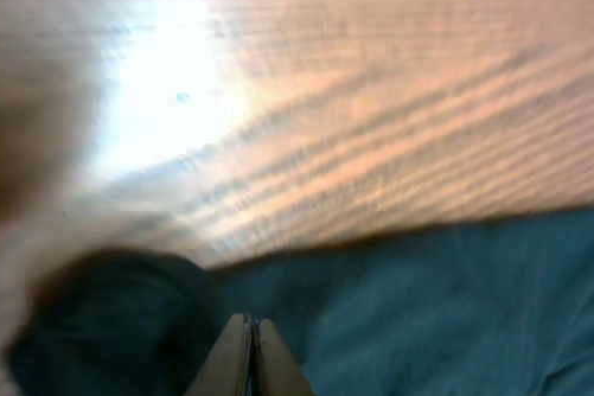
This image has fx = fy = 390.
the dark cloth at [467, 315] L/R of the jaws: Right.
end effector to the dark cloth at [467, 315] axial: 89 mm.
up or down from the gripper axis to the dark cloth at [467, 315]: Down.
